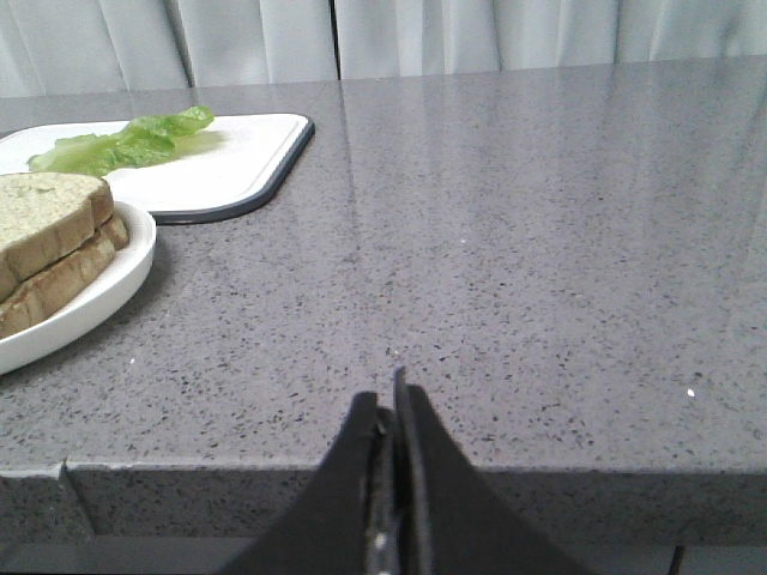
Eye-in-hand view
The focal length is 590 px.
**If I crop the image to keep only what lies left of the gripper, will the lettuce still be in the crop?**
yes

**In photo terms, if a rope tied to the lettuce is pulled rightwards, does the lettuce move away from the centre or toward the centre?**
toward the centre

